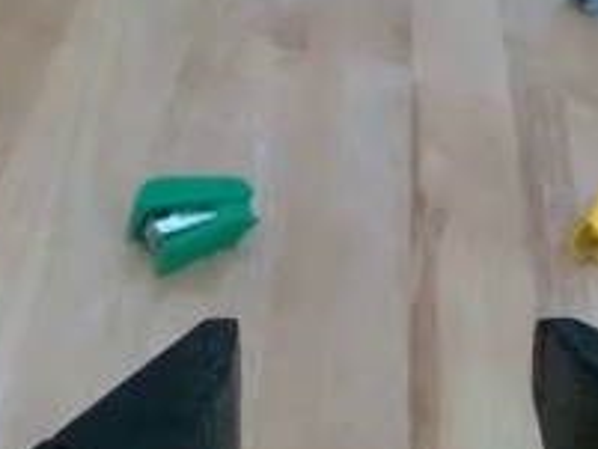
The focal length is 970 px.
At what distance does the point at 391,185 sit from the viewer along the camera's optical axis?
1.182 feet

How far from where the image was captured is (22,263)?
0.286 metres

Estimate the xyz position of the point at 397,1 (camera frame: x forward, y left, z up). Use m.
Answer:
(0.447, -0.046, 0.104)

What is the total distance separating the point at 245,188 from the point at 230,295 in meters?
0.035

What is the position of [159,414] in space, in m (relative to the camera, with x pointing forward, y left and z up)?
(0.080, 0.012, -0.016)

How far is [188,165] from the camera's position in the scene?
13.18 inches

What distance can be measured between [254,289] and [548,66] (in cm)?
21.6

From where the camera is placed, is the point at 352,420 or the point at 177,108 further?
the point at 177,108

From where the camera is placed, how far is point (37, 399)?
0.259 m

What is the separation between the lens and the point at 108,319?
282 mm

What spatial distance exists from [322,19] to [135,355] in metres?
0.199

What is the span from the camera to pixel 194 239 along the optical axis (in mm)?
299

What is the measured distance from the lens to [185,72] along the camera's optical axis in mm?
367

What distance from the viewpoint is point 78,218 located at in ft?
0.996

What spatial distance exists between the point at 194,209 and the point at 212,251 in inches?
0.59

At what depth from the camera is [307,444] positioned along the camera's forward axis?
27.5 centimetres

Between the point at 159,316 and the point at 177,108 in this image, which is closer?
the point at 159,316

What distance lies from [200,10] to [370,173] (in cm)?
10.3

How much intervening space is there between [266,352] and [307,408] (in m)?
0.022

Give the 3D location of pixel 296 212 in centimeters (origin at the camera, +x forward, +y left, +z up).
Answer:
(33.5, 0.1, 0.4)
